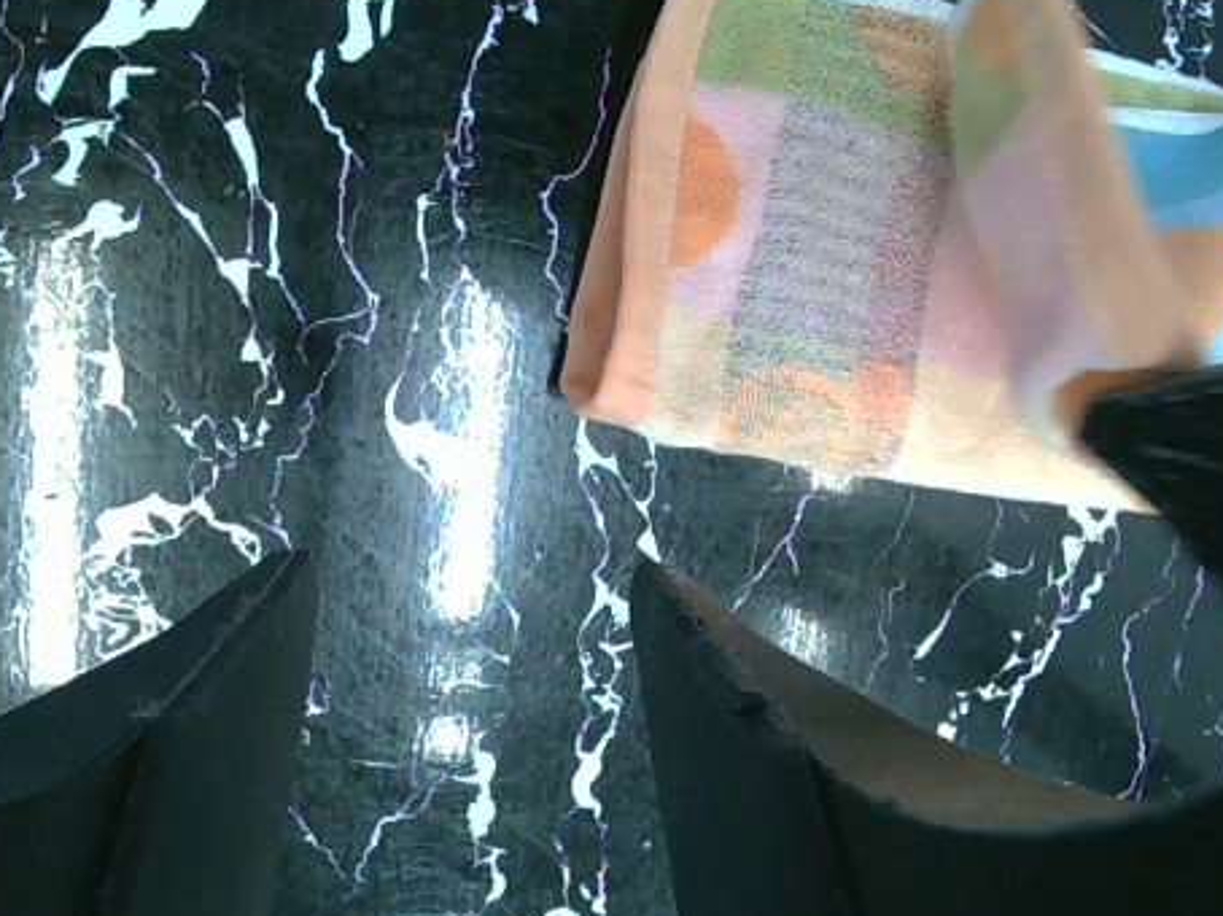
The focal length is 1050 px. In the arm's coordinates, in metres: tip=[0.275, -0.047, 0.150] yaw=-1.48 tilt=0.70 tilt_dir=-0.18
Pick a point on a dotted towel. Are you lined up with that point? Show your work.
Dotted towel: pixel (833, 249)
Spot straight below the gripper: (365, 416)
Offset right in the picture: about 0.128 m
Offset up in the picture: about 0.046 m
Picture right, in the arm's axes = (cos(yaw), sin(yaw)) = (cos(-1.48), sin(-1.48)) = (0.091, -0.996)
Picture up, in the arm's axes = (-sin(yaw), cos(yaw)) = (0.996, 0.091)
Move = offset right * picture right + offset up * picture up = 0.128 * (0.091, -0.996) + 0.046 * (0.996, 0.091) = (0.057, -0.123) m
New position = tip + move = (0.275, -0.047) + (0.057, -0.123) = (0.332, -0.170) m
Length of the move = sqrt(0.057^2 + (-0.123)^2) = 0.136 m
Lined up (within 0.02 m)? 0.136 >= 0.02, so no
